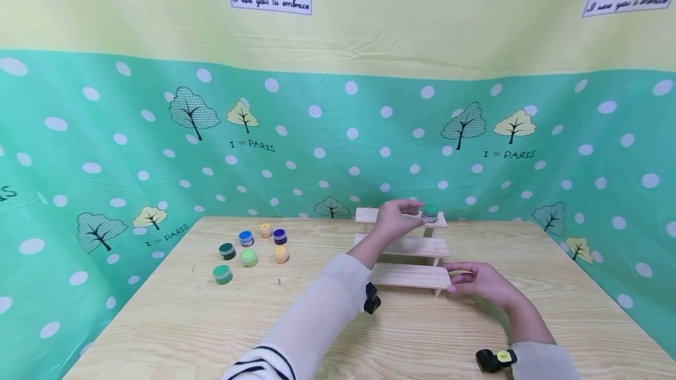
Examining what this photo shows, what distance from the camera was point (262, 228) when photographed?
665mm

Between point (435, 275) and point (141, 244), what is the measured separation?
73.0 centimetres

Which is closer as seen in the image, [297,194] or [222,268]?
[222,268]

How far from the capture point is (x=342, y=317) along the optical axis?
33.8 cm

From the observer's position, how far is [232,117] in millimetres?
557

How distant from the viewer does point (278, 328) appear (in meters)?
0.291

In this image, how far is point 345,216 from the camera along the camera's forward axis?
28.87 inches

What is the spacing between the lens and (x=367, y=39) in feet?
1.487

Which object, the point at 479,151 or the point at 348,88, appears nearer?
the point at 348,88

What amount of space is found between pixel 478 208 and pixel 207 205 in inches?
30.53

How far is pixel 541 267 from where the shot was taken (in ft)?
1.915

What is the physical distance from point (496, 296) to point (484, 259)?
0.580ft

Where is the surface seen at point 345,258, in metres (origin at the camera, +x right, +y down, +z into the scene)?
(0.005, 0.117, 0.383)

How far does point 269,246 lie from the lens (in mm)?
643

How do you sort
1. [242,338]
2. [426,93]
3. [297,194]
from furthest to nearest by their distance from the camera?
[297,194] > [426,93] > [242,338]

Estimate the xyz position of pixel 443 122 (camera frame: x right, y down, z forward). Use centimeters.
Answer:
(23.1, -17.0, 55.6)

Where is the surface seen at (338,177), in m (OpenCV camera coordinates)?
(-0.009, -0.036, 0.611)

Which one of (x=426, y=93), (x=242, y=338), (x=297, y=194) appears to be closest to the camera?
(x=242, y=338)

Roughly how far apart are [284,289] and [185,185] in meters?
0.417

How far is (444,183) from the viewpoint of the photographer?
25.28 inches

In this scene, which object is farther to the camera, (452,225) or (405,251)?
(452,225)

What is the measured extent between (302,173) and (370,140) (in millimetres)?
191

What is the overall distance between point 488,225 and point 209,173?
78.3cm
